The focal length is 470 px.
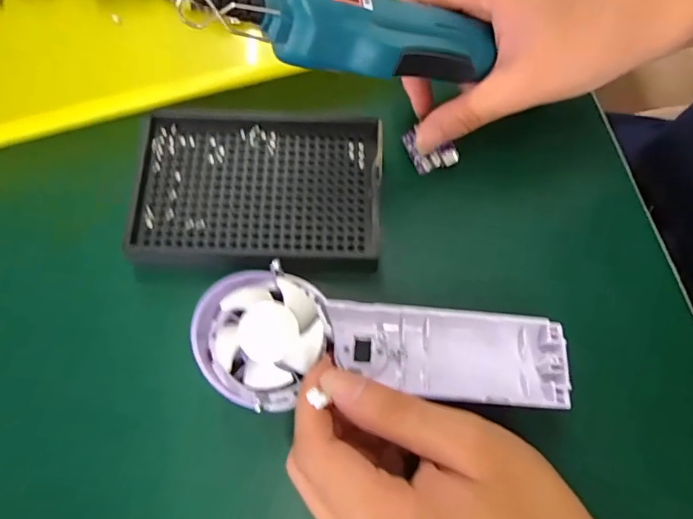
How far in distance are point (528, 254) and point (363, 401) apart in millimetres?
195

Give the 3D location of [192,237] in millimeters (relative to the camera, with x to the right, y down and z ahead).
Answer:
(-84, -12, 260)

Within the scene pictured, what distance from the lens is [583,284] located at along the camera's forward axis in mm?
325

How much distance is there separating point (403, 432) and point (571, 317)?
0.188 metres

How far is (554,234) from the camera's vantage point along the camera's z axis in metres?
0.333

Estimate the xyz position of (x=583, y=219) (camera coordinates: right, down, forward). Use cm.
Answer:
(16.5, -2.8, 33.0)

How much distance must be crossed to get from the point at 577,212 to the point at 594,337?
86 mm

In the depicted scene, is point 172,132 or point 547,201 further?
point 547,201

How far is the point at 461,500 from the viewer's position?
6.62 inches

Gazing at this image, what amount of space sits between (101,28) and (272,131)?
15.3cm

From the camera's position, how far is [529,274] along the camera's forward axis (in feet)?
1.088

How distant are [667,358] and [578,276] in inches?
2.82

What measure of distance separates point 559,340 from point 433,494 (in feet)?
0.364

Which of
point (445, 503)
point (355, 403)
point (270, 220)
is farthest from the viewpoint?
point (270, 220)

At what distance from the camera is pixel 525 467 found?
187 mm

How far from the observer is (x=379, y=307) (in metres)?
0.235

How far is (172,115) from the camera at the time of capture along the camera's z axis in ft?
0.907

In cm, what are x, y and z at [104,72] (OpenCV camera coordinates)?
(-16.8, -13.0, 32.8)

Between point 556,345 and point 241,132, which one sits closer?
point 556,345

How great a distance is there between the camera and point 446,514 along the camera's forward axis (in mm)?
163

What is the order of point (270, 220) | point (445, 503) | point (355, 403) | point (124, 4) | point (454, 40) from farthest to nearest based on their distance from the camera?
point (124, 4) > point (270, 220) > point (454, 40) > point (355, 403) > point (445, 503)

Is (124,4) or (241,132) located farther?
(124,4)

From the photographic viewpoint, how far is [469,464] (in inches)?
6.99
